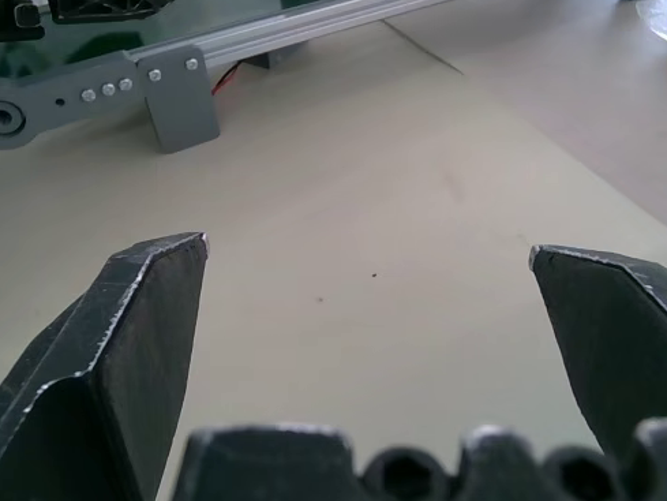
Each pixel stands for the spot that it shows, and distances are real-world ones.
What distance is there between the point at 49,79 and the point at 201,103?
86 mm

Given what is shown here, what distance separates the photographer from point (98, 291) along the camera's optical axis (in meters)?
0.070

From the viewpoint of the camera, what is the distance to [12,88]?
0.272 m

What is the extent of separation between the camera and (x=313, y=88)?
0.398 metres

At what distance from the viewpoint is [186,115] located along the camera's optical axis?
0.331 metres

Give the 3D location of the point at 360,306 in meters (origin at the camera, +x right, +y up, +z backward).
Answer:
(0.013, -0.026, -0.257)

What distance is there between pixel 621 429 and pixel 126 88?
0.973ft

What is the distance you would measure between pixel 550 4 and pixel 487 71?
0.473 feet

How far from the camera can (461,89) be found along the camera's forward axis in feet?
1.293

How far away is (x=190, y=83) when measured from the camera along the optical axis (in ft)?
1.050

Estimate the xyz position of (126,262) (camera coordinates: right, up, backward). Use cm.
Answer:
(-2.9, -0.2, -7.6)

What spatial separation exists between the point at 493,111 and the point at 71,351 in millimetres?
359

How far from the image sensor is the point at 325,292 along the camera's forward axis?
0.264 meters

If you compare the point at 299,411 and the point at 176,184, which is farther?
the point at 176,184

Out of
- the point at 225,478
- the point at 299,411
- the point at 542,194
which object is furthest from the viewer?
the point at 542,194

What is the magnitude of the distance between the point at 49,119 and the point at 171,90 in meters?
0.068

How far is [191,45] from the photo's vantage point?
1.015 feet

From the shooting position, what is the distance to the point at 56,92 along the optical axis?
0.929 feet

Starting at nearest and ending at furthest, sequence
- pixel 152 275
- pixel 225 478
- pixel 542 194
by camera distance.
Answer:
1. pixel 225 478
2. pixel 152 275
3. pixel 542 194

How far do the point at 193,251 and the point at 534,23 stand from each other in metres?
0.463

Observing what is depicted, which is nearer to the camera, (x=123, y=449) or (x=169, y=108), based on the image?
(x=123, y=449)

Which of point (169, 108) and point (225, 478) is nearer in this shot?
point (225, 478)

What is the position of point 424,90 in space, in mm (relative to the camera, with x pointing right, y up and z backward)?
(68, 119, -394)
